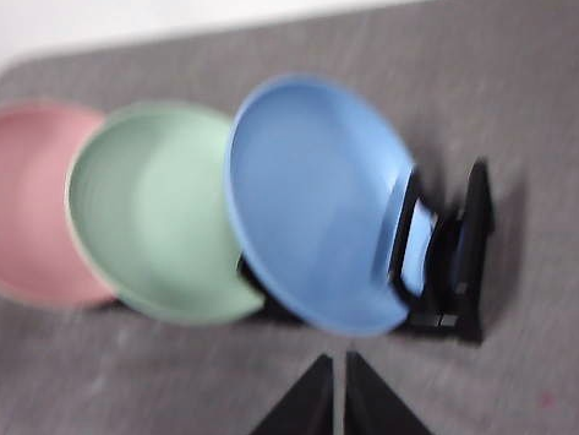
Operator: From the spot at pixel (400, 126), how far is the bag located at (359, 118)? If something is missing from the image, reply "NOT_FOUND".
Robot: NOT_FOUND
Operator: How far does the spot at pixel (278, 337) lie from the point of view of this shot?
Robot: It's 0.461 metres away.
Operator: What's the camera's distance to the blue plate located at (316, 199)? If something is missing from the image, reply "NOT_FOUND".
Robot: It's roughly 0.423 metres from the lens.
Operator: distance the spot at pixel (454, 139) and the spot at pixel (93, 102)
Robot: Straight line: 0.542 metres.
